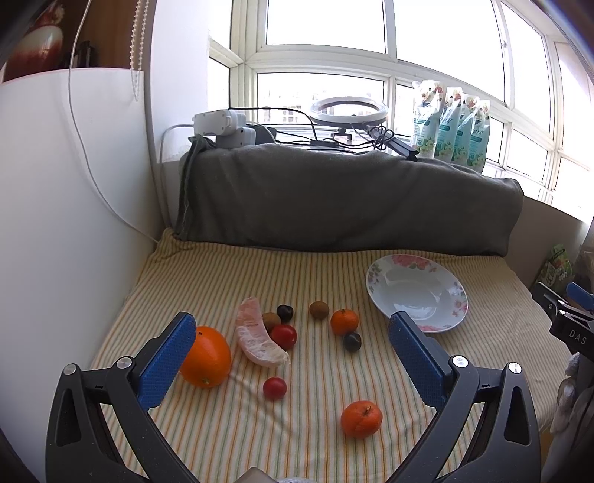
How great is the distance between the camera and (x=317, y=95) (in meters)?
0.944

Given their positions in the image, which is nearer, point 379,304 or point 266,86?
point 379,304

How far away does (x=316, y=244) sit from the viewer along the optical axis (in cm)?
43.2

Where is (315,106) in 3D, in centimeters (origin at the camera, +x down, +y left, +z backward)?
(-44.7, -7.2, -63.1)

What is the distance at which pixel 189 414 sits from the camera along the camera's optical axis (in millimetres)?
177

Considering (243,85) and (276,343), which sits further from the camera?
(243,85)

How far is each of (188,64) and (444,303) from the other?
74.5 centimetres

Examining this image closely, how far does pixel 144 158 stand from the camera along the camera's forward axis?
0.345 meters

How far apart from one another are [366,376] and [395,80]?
121.1cm

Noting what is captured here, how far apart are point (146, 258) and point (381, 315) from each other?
43.3 centimetres

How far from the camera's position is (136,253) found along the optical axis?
13.88 inches

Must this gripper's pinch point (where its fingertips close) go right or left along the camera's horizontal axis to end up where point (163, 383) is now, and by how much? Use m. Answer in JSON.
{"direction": "left", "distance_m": 0.050}

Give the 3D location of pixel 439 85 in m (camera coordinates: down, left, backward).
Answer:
(-0.405, -0.369, -0.376)

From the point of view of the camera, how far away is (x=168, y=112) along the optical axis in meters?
0.373

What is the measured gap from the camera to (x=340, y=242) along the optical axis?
1.410ft

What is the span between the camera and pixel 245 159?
1.177ft

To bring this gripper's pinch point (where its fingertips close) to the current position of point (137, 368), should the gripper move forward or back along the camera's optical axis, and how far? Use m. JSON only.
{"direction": "back", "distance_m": 0.072}

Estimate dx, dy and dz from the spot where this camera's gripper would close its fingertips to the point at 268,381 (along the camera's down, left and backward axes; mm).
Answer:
(106, 25, -77)

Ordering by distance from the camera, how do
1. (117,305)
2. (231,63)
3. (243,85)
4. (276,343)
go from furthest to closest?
1. (243,85)
2. (231,63)
3. (117,305)
4. (276,343)

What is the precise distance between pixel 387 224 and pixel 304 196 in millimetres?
166

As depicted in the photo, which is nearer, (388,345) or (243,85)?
(388,345)

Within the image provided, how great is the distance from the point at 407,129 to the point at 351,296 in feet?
3.540

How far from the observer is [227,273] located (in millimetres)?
382

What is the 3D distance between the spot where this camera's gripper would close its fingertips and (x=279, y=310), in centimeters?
18.2

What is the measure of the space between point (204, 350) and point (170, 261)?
25.7 cm

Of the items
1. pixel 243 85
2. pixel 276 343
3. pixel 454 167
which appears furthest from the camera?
pixel 243 85

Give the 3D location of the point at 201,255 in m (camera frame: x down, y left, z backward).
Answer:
(0.017, 0.176, -0.415)
